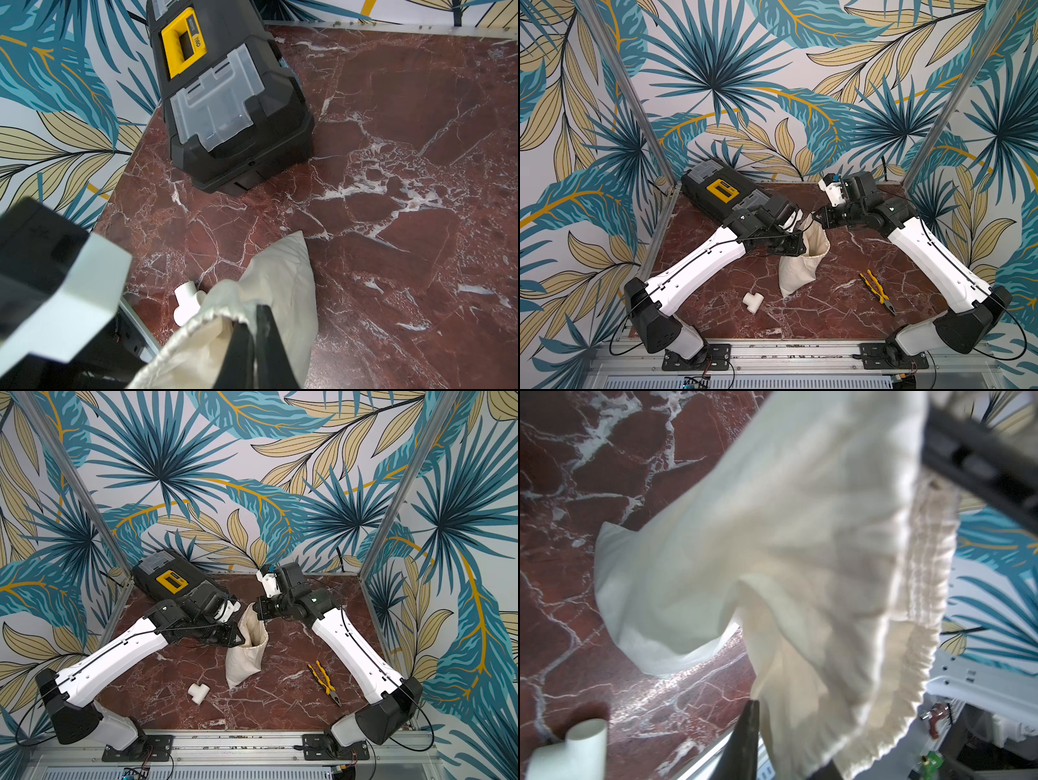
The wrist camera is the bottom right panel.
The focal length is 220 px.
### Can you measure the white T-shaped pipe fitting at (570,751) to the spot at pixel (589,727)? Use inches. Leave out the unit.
0.9

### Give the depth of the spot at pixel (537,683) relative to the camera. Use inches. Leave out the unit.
8.9

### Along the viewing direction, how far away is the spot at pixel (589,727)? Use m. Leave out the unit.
0.238

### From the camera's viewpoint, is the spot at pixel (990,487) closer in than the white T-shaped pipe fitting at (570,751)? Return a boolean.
true

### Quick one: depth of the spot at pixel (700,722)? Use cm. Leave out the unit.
32.4

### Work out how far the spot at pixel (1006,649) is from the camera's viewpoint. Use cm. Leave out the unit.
56.5

